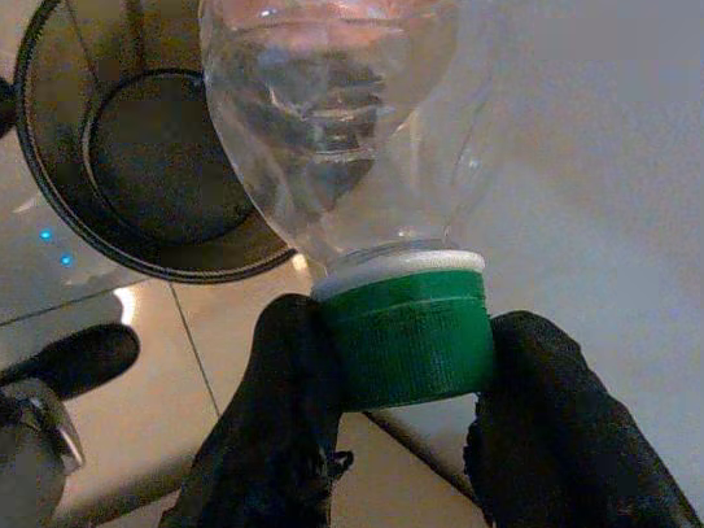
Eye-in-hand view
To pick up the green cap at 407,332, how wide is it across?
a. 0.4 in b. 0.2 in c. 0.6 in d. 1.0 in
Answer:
d. 1.0 in
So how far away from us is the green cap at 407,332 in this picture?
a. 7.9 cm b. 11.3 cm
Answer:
a. 7.9 cm
